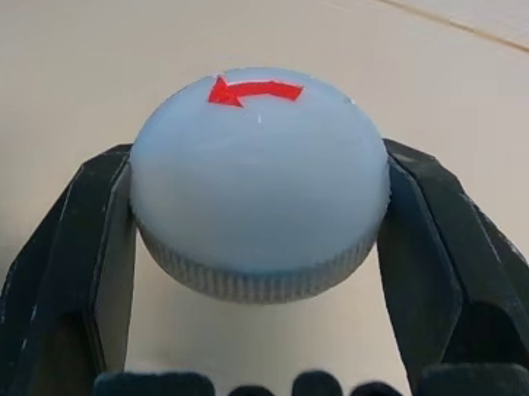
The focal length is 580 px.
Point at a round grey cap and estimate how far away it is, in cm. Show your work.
Position in the image: (260, 171)
Edge pixels: (130, 185), (389, 185)
Size in the image = 389 - 130 = 259 px
Real size ≈ 5.0 cm
Depth = focal length * real size / size in the image = 580 * 5.0 / 259 = 11.2 cm
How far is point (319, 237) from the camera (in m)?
0.104
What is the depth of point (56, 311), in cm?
7.8
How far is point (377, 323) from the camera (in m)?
0.283
